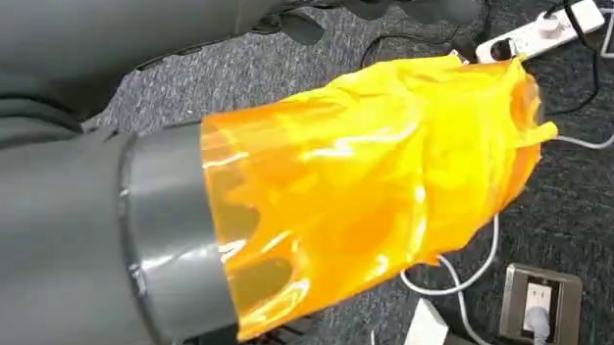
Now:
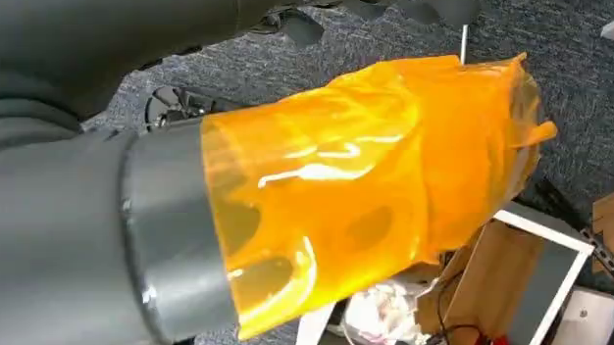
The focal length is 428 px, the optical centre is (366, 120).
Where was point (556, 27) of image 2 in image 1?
[585, 183]
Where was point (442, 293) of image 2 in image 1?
out of view
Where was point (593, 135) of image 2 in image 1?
out of view
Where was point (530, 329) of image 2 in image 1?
out of view
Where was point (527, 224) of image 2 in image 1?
out of view
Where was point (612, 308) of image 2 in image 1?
out of view
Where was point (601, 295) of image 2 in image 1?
out of view
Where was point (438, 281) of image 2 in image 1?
out of view
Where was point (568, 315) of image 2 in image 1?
out of view
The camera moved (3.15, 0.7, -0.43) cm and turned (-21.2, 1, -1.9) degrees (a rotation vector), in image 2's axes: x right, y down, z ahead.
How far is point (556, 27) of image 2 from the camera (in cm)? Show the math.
In image 1: (585, 183)
Lens distortion: small
With the camera's turn undone = (585, 183) rotated by (21.2, -1, 1.9) degrees = (579, 30)
Disparity in x = 579 − 556 = 23 px
Pixels from centre = 579 − 366 = 213 px
Depth = (focal length × move right − pixels from centre × move ahead) ÷ disparity = (428 × 3.15 − 213 × (-0.43)) ÷ 23 = (1348.2 − (-91.59)) ÷ 23 = 1439.79 ÷ 23 = 62.6 cm
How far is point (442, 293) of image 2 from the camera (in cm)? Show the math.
In image 1: out of view, so can't triangulate
Depth by eye ≈ 60.8 cm
